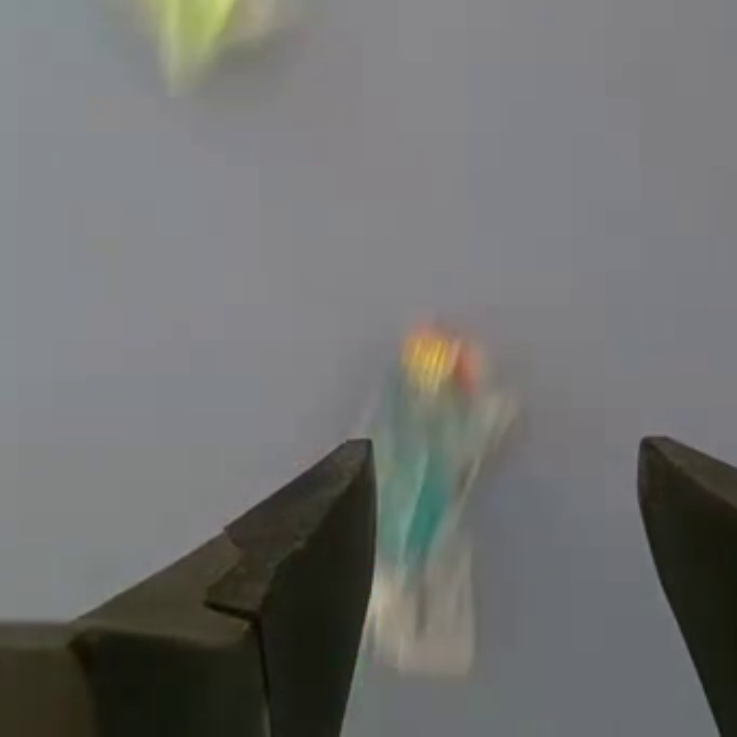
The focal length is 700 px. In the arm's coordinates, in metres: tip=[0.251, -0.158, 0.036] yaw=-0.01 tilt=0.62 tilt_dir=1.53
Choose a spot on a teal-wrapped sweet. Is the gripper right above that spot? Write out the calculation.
Teal-wrapped sweet: pixel (431, 489)
Spot straight below the gripper: (481, 496)
Gap right in the image ≈ -0.011 m
Gap up in the image ≈ 0.001 m
Image right, in the arm's axes = (cos(yaw), sin(yaw)) = (cos(-0.01), sin(-0.01)) = (1.000, -0.010)
Image up, in the arm's axes = (-sin(yaw), cos(yaw)) = (0.010, 1.000)
Move = gap right * image right + gap up * image up = -0.011 * (1.000, -0.010) + 0.001 * (0.010, 1.000) = (-0.011, 0.001) m
New position = tip + move = (0.251, -0.158) + (-0.011, 0.001) = (0.240, -0.157) m
Distance to move = sqrt((-0.011)^2 + 0.001^2) = 0.011 m
Lined up (within 0.02 m)? 0.011 < 0.02, so yes
